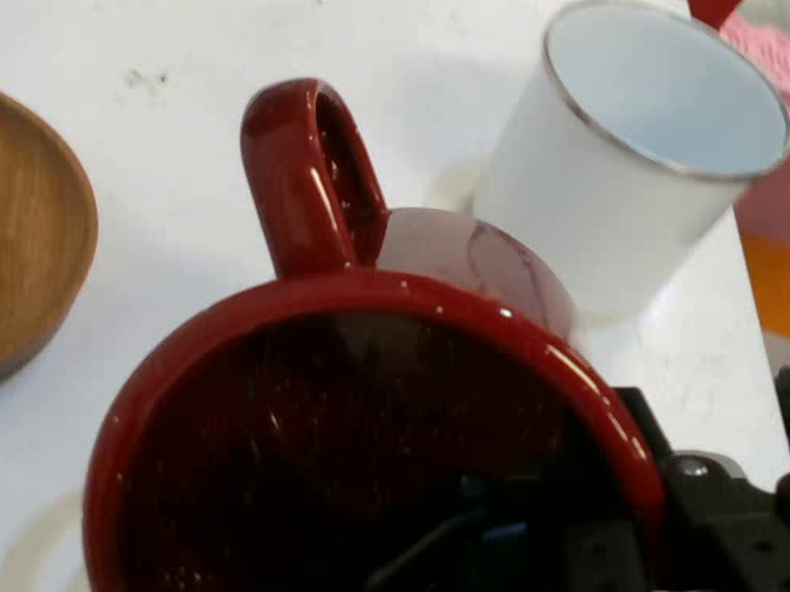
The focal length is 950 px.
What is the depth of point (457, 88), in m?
0.499
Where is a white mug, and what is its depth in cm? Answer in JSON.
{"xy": [641, 127], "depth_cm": 43.7}
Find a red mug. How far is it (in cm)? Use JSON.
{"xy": [307, 387], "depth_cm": 18.8}
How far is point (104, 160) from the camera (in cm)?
38.9
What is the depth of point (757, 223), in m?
1.330
